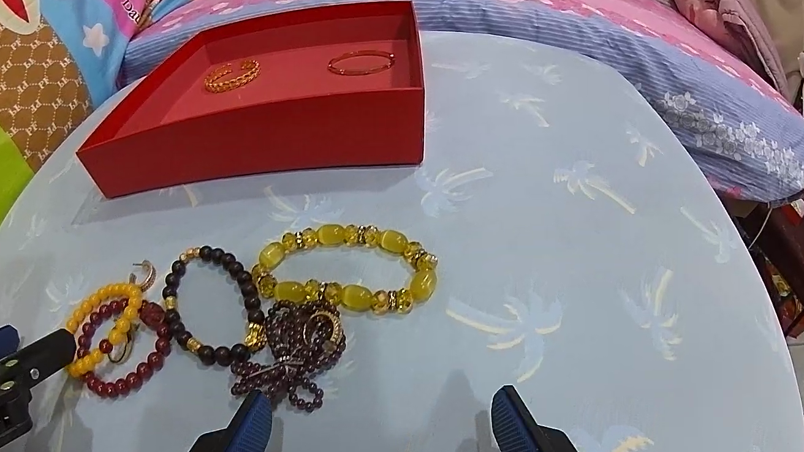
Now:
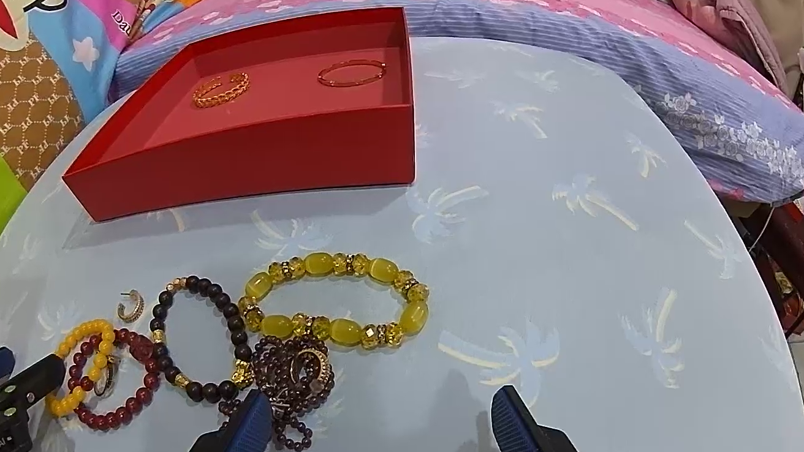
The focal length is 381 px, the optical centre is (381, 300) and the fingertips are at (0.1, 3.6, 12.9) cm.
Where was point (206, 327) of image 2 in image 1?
[219, 294]
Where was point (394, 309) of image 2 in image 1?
[404, 277]
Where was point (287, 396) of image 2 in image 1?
[300, 356]
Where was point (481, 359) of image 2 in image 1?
[488, 325]
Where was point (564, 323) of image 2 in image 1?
[567, 294]
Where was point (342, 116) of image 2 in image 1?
[356, 96]
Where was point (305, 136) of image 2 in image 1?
[320, 115]
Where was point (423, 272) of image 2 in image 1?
[431, 244]
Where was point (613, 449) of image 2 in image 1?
[615, 414]
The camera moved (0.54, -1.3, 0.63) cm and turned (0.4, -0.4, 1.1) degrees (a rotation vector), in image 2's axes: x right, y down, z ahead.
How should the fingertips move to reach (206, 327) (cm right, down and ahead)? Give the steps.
In image 1: (219, 294)
Lens distortion: too large to triangulate
Depth by eye: about 16.7 cm
Right of the camera: about -8.3 cm
Down from the camera: about 1.3 cm
Offset = (right, down, depth) - fingertips = (-8.3, 1.3, 16.7) - (0.1, 3.6, 12.9) = (-8.4, -2.3, 3.8) cm
If I closed now, would that point be between the fingertips? no
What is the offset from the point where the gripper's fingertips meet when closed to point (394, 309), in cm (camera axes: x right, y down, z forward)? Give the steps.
In image 1: (404, 277)
Lens distortion: small
With the camera's turn undone = (404, 277) rotated by (-0.4, 0.4, -1.1) degrees = (406, 279)
Parallax in y = 279 - 309 = -30 px
Pixels from centre = 279 - 300 = -21 px
Depth = (focal length * move down - pixels from centre * move ahead) / parallax = (381 * (-1.3) - (-21) * 0.63) / (-30) = (-495.3 - (-13.23)) / (-30) = -482.07 / (-30) = 16.1 cm
Right of the camera = (x - centre x) * depth / focal length = (394 - 381) * 16.1 / 381 = 0.5 cm
Down from the camera = (y - centre y) * depth / focal length = (309 - 300) * 16.1 / 381 = 0.4 cm
Offset = (right, down, depth) - fingertips = (0.5, 0.4, 16.1) - (0.1, 3.6, 12.9) = (0.4, -3.2, 3.2) cm
If I closed now, would that point be between the fingertips? no
